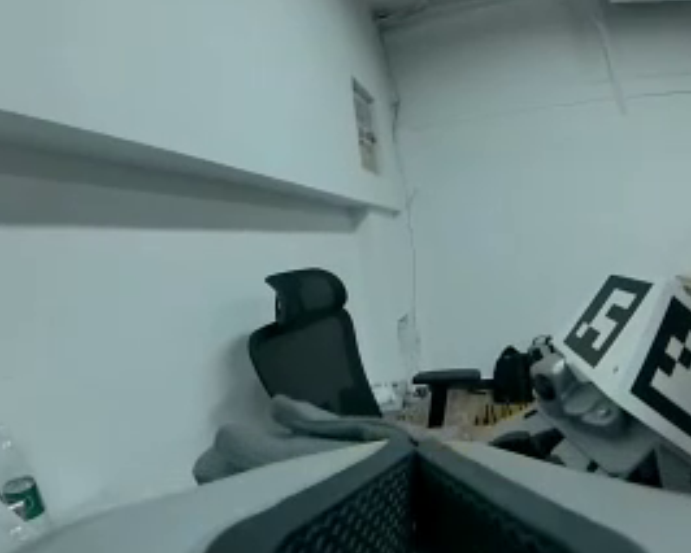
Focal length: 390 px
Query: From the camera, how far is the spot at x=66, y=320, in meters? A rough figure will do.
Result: 0.73m or so.
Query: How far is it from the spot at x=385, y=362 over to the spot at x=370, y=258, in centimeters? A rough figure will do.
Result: I'd say 64cm.
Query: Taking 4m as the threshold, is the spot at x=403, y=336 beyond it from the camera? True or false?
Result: false
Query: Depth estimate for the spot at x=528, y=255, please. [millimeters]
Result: Maybe 2516mm.
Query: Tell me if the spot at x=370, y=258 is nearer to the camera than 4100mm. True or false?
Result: true
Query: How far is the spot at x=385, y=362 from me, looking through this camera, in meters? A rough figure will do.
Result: 2.37m or so.
